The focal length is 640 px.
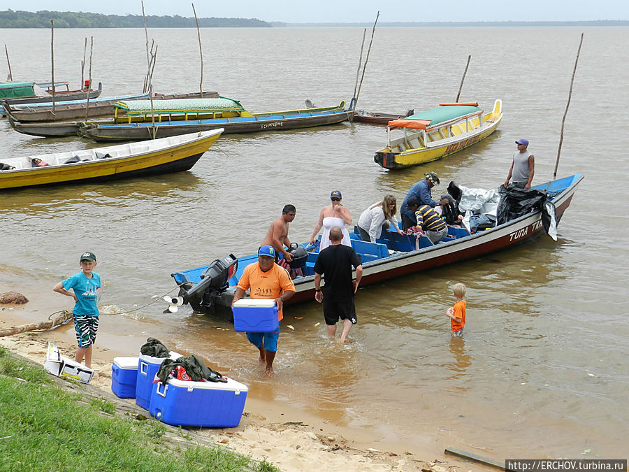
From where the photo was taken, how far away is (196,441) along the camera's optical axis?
5.68 metres

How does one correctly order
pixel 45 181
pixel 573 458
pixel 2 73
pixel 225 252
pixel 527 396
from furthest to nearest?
1. pixel 2 73
2. pixel 45 181
3. pixel 225 252
4. pixel 527 396
5. pixel 573 458

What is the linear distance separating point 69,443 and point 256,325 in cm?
304

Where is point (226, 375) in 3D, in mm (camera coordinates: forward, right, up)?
(8141, -1123, -1766)

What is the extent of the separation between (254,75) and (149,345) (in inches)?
2223

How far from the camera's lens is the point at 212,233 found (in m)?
15.1

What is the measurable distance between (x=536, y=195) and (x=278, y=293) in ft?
25.9

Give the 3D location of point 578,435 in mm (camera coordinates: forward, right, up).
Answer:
(7051, 2901, -2190)

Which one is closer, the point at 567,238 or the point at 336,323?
the point at 336,323

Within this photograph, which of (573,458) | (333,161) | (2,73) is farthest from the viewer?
(2,73)

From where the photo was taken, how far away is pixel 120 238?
14555 millimetres

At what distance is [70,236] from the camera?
14578mm

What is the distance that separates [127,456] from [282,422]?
2.45 meters

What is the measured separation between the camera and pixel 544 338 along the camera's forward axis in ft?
31.9

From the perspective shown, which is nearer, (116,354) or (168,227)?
(116,354)

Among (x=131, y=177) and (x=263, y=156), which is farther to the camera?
(x=263, y=156)

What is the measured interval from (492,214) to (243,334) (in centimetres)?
680

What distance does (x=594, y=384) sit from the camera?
8.25 m

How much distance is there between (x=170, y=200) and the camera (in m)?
18.1

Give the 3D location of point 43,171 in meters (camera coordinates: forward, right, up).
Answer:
(17.81, -7.52, 1.79)

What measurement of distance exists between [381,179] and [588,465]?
15.1 m

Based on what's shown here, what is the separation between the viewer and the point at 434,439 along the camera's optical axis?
680 centimetres

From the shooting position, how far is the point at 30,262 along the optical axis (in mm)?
12781
